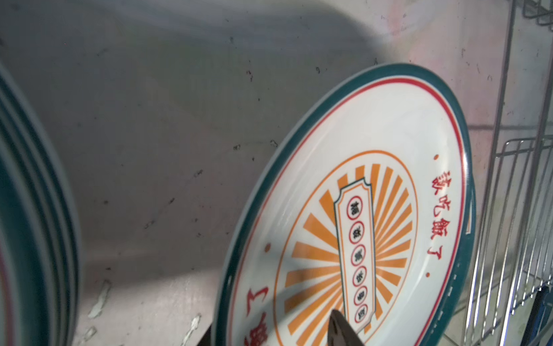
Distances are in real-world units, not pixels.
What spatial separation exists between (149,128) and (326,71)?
0.100 metres

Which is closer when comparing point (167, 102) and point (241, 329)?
point (241, 329)

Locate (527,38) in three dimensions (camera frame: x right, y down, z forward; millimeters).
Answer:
(259, -129, 243)

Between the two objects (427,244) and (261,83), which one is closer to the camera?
(261,83)

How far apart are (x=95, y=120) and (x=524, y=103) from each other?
395 millimetres

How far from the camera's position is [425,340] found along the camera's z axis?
16.1cm

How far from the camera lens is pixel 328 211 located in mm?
104

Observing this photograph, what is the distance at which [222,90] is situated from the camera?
110 mm

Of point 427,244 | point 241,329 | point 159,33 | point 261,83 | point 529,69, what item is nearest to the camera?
point 241,329

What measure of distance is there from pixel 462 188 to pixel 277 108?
14.2 centimetres

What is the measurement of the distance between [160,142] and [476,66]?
0.265m

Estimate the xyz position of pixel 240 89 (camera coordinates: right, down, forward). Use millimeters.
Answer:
(-18, -38, 114)

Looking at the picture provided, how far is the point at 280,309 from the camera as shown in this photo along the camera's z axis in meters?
0.092

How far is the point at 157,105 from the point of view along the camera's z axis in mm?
99

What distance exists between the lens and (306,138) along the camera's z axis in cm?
8.0

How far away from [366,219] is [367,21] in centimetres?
11.4

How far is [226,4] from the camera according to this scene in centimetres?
10.8

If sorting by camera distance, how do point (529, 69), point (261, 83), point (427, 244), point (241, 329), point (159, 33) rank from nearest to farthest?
point (241, 329), point (159, 33), point (261, 83), point (427, 244), point (529, 69)

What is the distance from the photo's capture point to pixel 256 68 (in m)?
0.117

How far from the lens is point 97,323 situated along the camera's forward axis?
9.5 cm

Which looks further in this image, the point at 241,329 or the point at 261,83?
the point at 261,83

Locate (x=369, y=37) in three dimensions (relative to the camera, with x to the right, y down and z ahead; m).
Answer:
(0.059, -0.079, 0.149)

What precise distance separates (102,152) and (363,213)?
0.409ft
